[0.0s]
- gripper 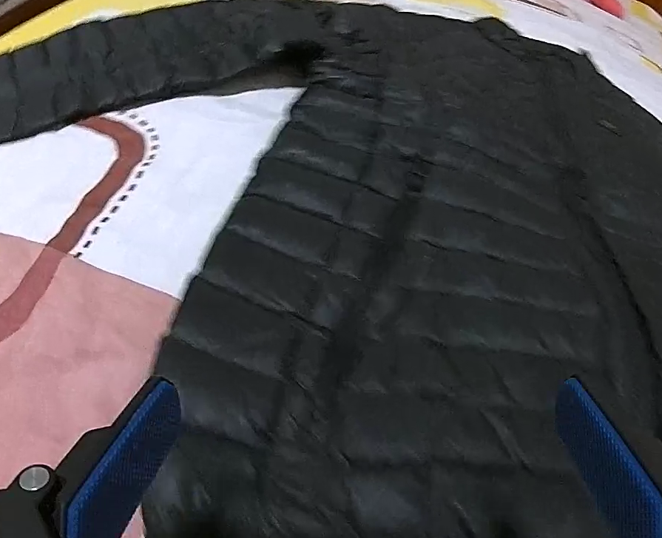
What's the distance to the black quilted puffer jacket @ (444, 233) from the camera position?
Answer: 0.263 m
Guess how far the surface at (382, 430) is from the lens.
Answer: 0.172 m
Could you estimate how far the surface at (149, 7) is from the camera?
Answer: 0.479 m
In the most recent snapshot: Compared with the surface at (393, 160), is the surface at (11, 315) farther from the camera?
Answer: No
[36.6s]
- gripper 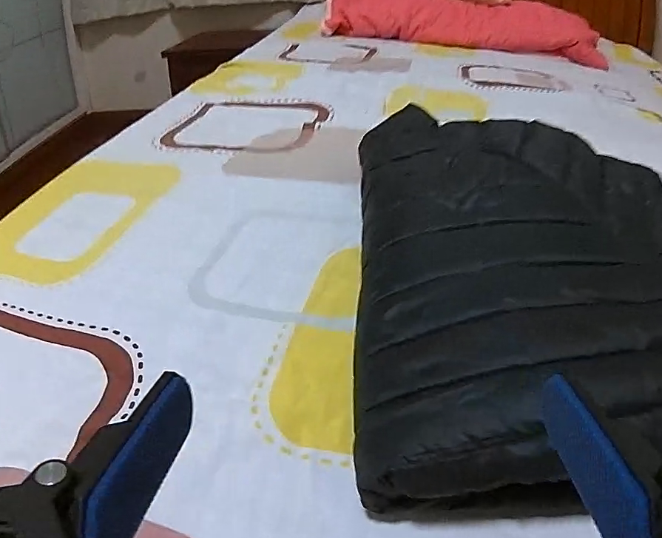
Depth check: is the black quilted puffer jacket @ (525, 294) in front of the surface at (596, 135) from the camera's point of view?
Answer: Yes
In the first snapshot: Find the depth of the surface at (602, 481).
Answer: 0.075 m
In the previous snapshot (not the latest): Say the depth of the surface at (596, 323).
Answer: 0.223 m
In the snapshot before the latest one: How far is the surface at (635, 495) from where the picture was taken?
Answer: 0.062 m
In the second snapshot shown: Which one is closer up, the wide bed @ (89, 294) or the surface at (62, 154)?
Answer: The wide bed @ (89, 294)
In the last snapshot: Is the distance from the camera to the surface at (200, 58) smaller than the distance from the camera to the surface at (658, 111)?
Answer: No
